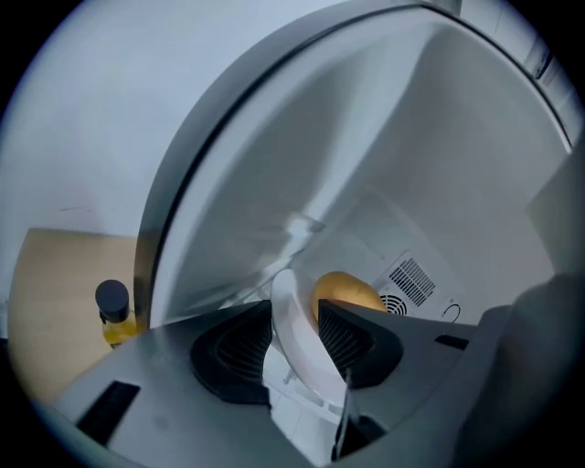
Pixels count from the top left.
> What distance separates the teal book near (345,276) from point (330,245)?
No teal book visible.
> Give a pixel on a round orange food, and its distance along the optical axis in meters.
(344,291), 0.11 meters
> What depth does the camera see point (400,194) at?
0.17 meters.
